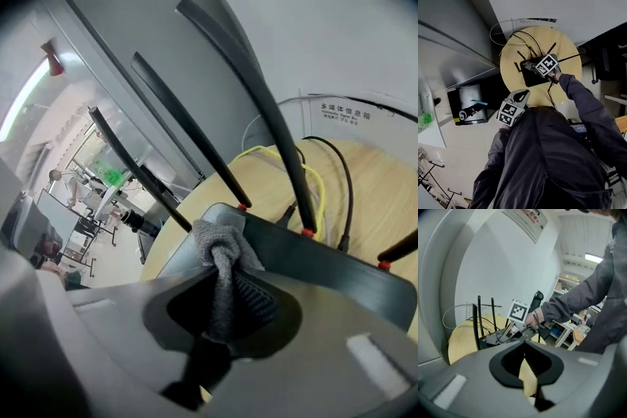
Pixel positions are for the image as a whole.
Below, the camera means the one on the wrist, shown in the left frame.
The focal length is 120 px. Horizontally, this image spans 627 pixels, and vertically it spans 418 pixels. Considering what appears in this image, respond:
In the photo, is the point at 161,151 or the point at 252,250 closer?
the point at 252,250

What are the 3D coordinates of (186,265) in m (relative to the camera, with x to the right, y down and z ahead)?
(-0.028, 0.068, 0.141)

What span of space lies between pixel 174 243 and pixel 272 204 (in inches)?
7.56

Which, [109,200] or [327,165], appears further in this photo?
[109,200]

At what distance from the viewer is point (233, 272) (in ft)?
0.306

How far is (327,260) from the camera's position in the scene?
0.069m

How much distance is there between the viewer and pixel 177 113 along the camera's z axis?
0.086 m

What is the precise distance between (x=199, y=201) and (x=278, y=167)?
0.577 ft

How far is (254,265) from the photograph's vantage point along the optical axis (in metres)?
0.108

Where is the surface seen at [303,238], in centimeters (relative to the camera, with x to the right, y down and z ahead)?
(8.3, 2.7, 8.9)

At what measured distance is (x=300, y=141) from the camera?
207 millimetres

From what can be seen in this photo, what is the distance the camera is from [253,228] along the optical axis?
0.399ft

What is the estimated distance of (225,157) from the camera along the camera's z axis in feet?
1.325

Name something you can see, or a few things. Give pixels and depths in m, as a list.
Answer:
- bunched grey cloth [220, 248]: 0.107 m

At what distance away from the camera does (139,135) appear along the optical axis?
0.248 m

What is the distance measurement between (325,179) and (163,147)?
32.9 cm

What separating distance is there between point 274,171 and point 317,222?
4.94 inches
